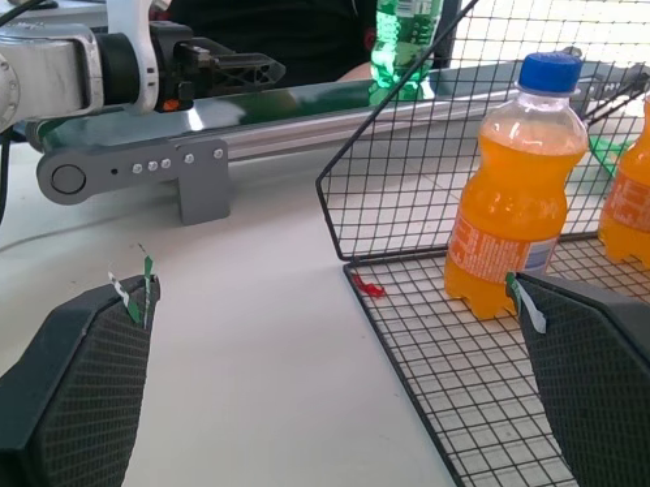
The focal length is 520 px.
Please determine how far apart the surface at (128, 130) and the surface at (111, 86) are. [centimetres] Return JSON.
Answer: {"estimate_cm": 3.7}
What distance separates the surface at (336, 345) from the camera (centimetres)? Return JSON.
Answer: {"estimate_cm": 30.6}
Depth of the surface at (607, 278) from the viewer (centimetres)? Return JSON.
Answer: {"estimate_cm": 37.5}
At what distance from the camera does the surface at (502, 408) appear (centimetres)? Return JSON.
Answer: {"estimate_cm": 27.0}
